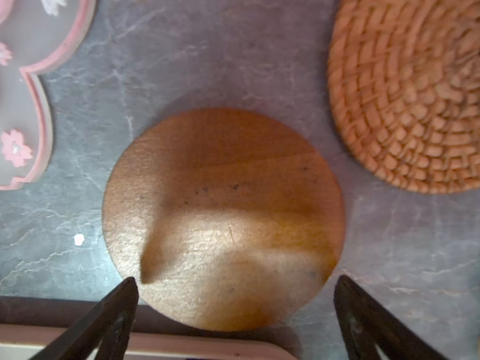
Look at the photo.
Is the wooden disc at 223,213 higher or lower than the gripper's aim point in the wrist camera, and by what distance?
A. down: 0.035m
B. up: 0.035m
B. up: 0.035m
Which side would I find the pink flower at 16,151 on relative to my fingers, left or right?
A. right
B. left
B. left
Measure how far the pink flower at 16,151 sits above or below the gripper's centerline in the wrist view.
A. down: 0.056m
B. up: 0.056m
B. up: 0.056m
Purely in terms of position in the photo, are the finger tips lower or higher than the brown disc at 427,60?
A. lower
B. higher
A. lower
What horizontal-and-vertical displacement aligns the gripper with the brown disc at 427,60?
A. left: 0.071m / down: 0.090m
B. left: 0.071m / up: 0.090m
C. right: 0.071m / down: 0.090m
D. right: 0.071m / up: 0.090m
D. right: 0.071m / up: 0.090m
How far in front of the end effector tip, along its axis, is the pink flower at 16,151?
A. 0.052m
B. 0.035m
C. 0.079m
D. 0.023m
D. 0.023m
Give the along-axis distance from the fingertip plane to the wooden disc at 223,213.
0.010m.
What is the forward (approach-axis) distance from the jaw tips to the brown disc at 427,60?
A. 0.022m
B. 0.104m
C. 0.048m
A. 0.022m
